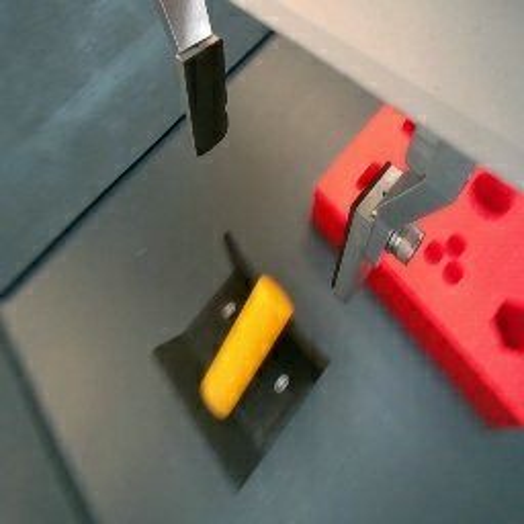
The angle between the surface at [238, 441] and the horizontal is 50 deg.
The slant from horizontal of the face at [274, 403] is 1 deg.
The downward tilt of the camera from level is 69 deg.
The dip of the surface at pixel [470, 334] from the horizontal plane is 0 deg.
